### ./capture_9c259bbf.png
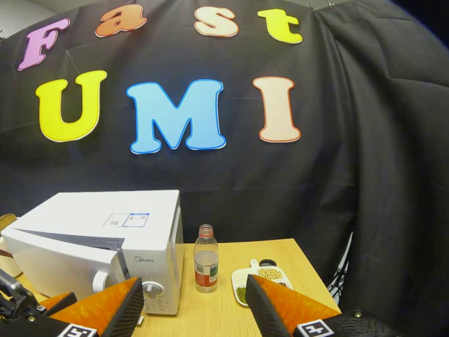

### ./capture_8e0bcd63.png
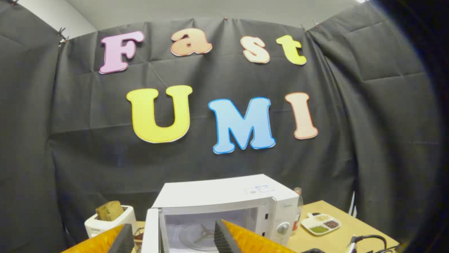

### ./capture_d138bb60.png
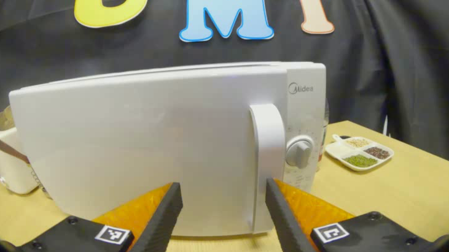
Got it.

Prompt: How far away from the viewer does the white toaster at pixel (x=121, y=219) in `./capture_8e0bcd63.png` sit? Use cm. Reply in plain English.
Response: The white toaster at pixel (x=121, y=219) in `./capture_8e0bcd63.png` sits about 49.7 cm away.

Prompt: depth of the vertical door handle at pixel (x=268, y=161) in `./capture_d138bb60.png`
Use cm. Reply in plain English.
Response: The depth is 15.3 cm.

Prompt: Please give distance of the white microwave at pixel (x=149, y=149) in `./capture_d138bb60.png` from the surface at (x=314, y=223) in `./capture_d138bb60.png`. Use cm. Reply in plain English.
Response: Straight line: 14.7 cm.

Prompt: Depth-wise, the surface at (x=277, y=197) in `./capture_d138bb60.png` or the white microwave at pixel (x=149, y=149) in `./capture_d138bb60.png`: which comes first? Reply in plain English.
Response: That would be the surface at (x=277, y=197) in `./capture_d138bb60.png`.

